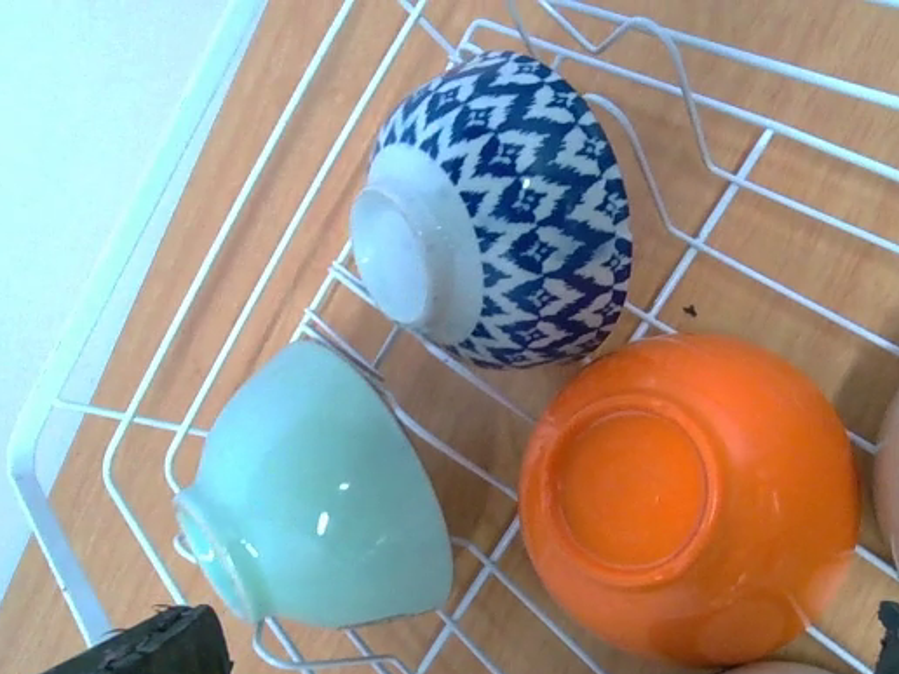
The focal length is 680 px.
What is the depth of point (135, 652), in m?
0.077
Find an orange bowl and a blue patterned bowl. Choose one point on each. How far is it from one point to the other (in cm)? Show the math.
Orange bowl: pixel (692, 497), depth: about 18.8 cm
Blue patterned bowl: pixel (492, 234), depth: about 20.8 cm
Difference across the image: about 9.6 cm
Depth difference = 20.8 - 18.8 = 2.0 cm
Straight-line distance = sqrt(difference across the image^2 + depth difference^2) = sqrt(9.6^2 + 2.0^2) = 9.8 cm
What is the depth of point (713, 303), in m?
0.266
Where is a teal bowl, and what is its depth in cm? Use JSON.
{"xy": [309, 512], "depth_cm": 22.2}
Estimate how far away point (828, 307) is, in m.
0.243
